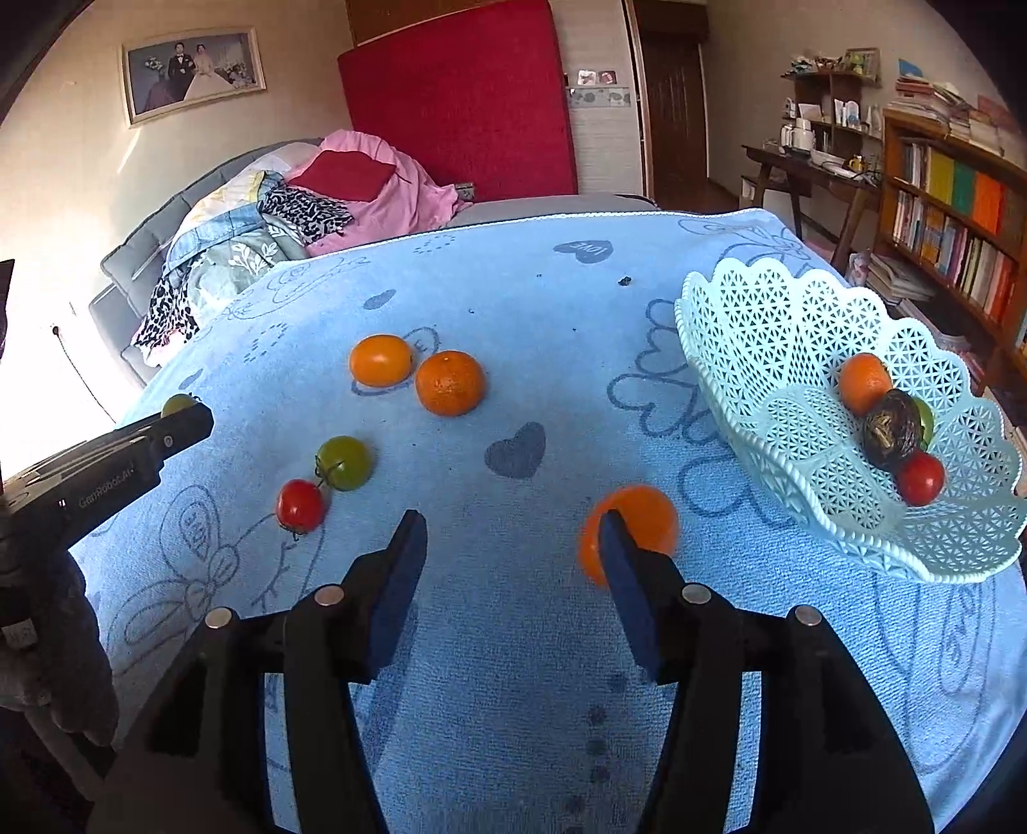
Question: Between the green tomato @ column 344, row 464 and the orange @ column 450, row 378, which is wider in real life?
Answer: the orange

Question: In which horizontal direction must the green tomato @ column 344, row 464 be translated to be centred in the frame?
Answer: right

Question: to bring the orange @ column 450, row 378 to the blue towel @ column 515, row 713, closer to camera or farther from camera?
Answer: closer

